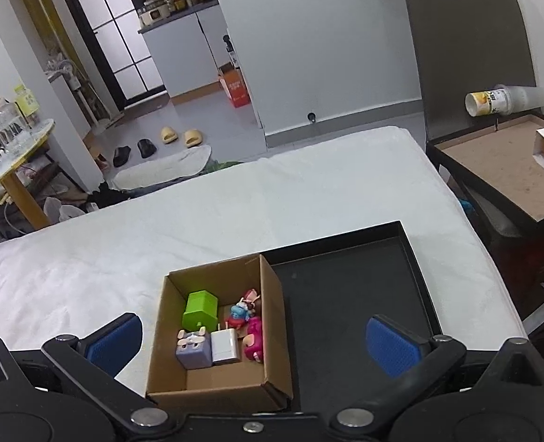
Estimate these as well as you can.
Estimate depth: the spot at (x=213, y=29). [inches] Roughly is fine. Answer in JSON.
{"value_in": 92}
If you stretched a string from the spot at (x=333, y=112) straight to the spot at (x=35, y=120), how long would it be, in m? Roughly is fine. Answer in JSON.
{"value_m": 1.36}
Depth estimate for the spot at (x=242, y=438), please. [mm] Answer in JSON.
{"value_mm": 51}
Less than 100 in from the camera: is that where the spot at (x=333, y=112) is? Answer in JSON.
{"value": true}
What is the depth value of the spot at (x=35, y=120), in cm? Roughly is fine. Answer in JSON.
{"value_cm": 103}
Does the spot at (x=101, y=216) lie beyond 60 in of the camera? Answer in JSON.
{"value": false}
